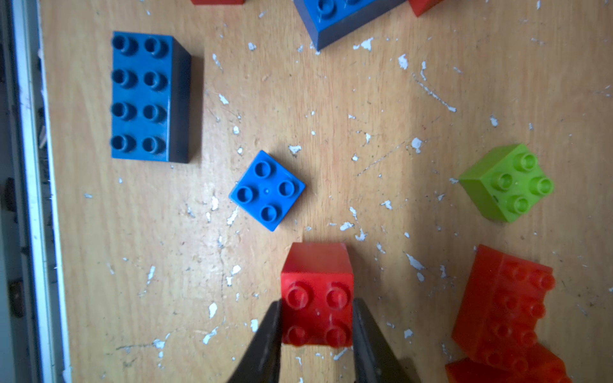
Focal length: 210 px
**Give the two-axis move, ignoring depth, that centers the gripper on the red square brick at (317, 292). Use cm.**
0.2 cm to the right, then 1.2 cm up

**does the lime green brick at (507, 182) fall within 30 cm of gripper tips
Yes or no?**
yes

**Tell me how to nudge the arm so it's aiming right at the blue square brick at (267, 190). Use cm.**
2.5 cm to the left, then 3.5 cm up

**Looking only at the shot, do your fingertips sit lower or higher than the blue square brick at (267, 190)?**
lower

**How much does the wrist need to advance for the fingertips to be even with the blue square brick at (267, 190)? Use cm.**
4.3 cm

